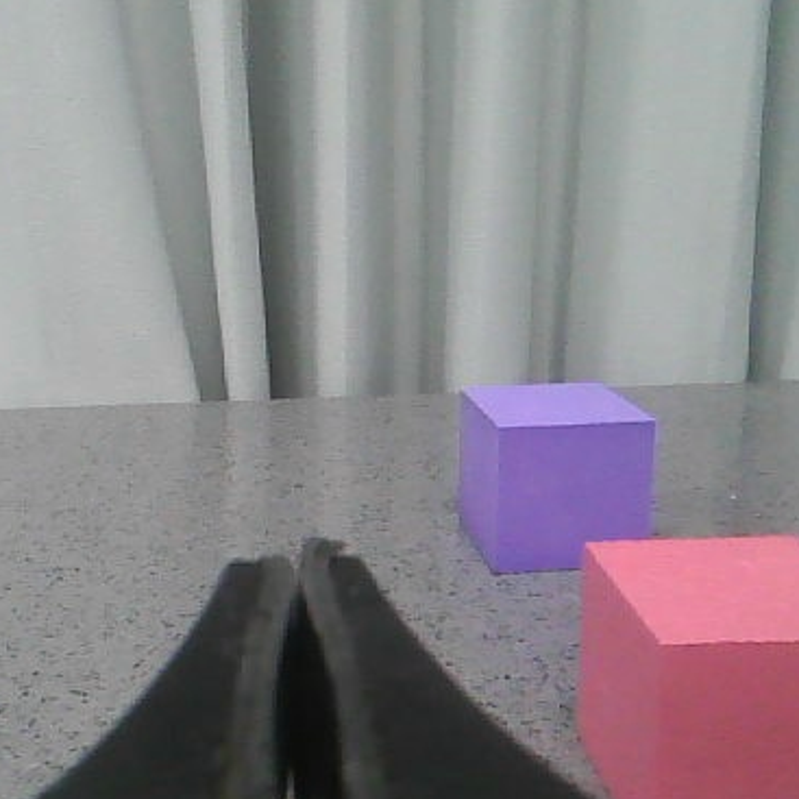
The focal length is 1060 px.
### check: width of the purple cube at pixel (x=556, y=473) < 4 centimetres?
Nope

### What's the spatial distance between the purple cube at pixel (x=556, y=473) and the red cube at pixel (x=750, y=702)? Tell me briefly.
Approximately 16.6 centimetres.

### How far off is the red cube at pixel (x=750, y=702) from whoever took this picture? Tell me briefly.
Depth: 24.5 centimetres.

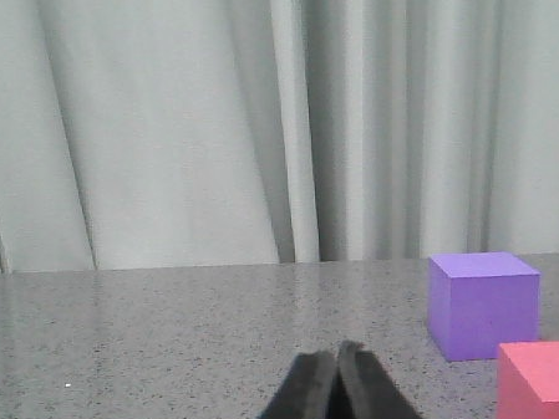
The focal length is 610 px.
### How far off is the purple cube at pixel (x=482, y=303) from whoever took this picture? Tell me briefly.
Depth: 40.6 centimetres.

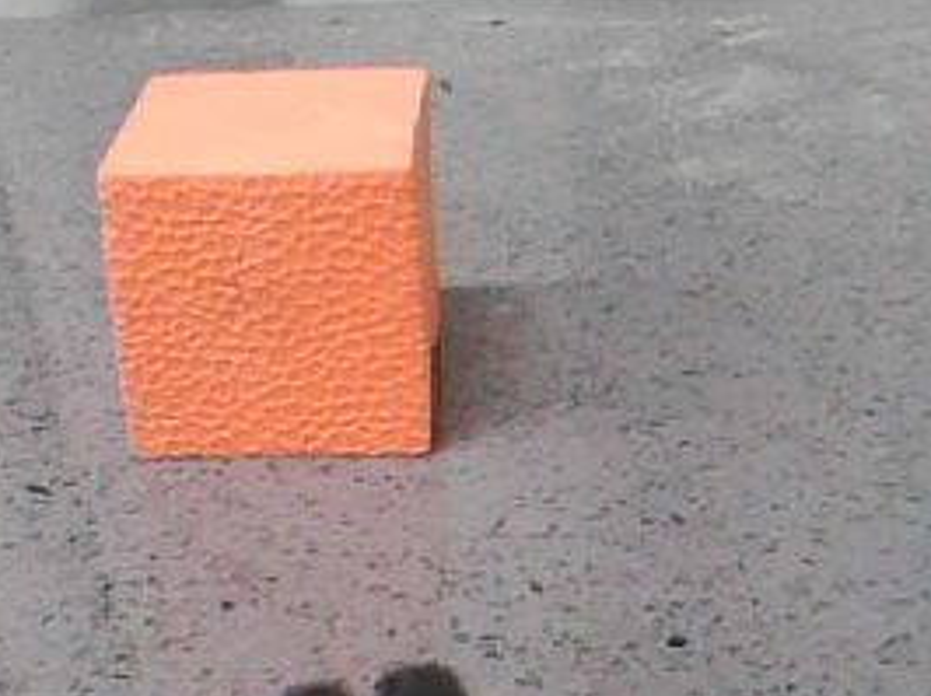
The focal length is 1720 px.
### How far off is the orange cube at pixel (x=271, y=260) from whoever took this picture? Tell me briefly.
Depth: 31.9 centimetres.

